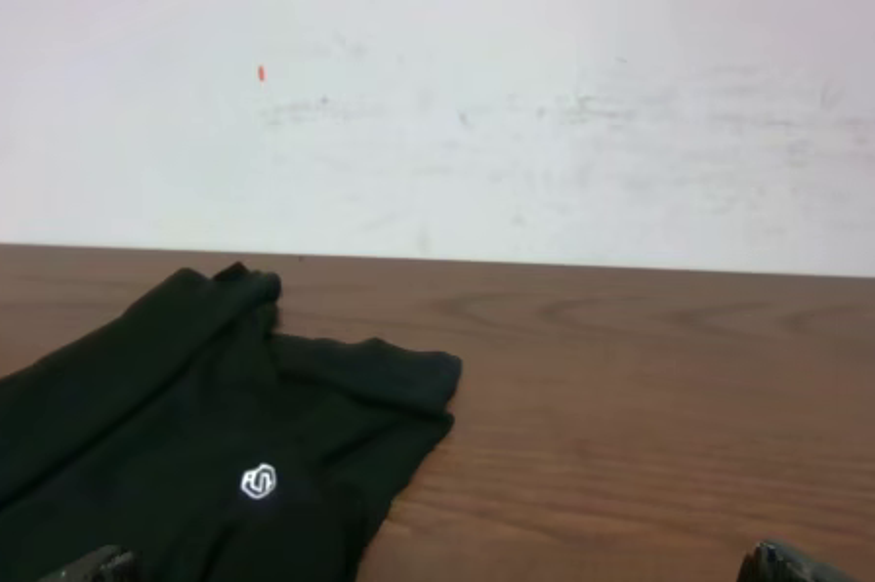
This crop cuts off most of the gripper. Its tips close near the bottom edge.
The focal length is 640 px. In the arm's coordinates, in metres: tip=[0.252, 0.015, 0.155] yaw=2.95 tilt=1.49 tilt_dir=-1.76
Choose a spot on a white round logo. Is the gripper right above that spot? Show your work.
White round logo: pixel (258, 477)
Going straight down, the gripper lands: below the image
Error right in the image ~ -0.085 m
Error up in the image ~ 0.168 m
Image right, in the arm's axes = (cos(yaw), sin(yaw)) = (cos(2.95), sin(2.95)) = (-0.982, 0.190)
Image up, in the arm's axes = (-sin(yaw), cos(yaw)) = (-0.190, -0.982)
Move = error right * image right + error up * image up = -0.085 * (-0.982, 0.190) + 0.168 * (-0.190, -0.982) = (0.052, -0.181) m
Target = tip + move = (0.252, 0.015) + (0.052, -0.181) = (0.304, -0.166) m
Distance to move = sqrt(0.052**2 + (-0.181)**2) = 0.188 m
Lined up (within 0.02 m)? 0.188 >= 0.02, so no
